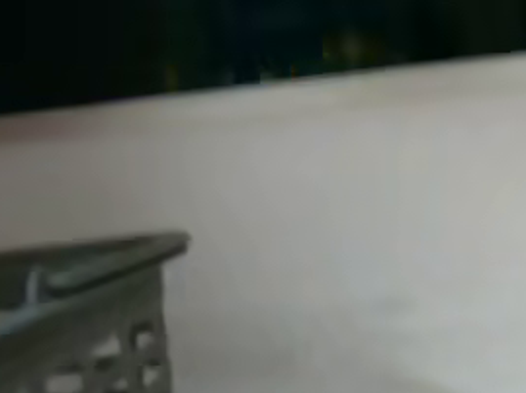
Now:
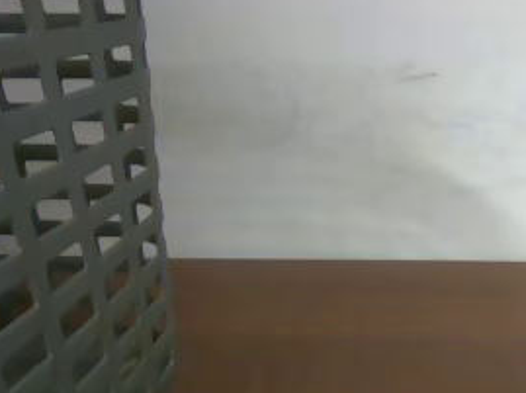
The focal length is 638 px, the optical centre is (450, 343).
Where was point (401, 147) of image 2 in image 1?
[388, 362]
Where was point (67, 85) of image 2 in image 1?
[99, 369]
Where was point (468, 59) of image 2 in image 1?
[439, 285]
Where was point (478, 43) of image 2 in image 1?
[446, 272]
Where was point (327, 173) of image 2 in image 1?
[323, 391]
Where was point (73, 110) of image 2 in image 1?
[103, 390]
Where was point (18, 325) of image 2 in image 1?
out of view
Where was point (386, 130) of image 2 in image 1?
[373, 349]
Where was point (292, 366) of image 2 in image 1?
out of view
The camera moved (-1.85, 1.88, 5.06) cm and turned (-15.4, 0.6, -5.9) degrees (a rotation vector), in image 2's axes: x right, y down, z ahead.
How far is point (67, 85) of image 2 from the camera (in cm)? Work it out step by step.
Match in image 1: (99, 369)
Lens distortion: too large to triangulate
Depth ≈ 26.2 cm
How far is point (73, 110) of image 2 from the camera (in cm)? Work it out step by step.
Match in image 1: (103, 390)
Lens distortion: too large to triangulate
Depth ≈ 25.0 cm
